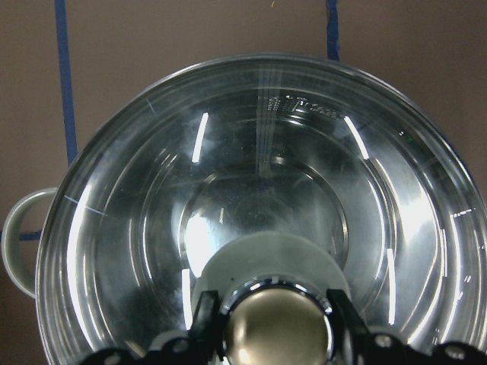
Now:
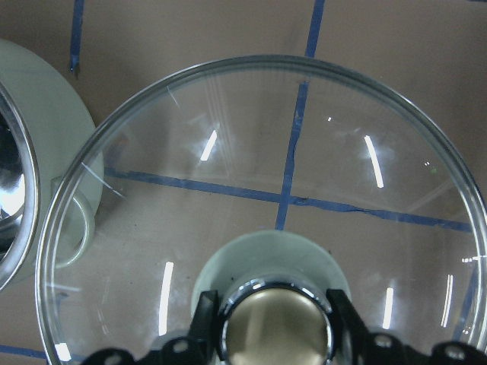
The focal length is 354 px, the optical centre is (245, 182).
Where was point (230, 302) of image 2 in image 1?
moved
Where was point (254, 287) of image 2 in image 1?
moved
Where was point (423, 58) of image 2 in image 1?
out of view
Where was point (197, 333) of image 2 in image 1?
on the gripper
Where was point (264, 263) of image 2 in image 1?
moved
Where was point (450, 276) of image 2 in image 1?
out of view
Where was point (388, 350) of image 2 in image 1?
on the gripper
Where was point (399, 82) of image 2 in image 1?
out of view
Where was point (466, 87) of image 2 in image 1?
out of view
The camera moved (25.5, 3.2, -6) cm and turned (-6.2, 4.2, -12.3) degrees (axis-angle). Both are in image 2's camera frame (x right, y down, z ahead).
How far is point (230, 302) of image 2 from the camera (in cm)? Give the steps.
Match in image 1: it moved, so can't triangulate
Depth: about 13.0 cm
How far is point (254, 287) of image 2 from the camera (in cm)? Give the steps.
Match in image 1: it moved, so can't triangulate
Depth: about 13.1 cm
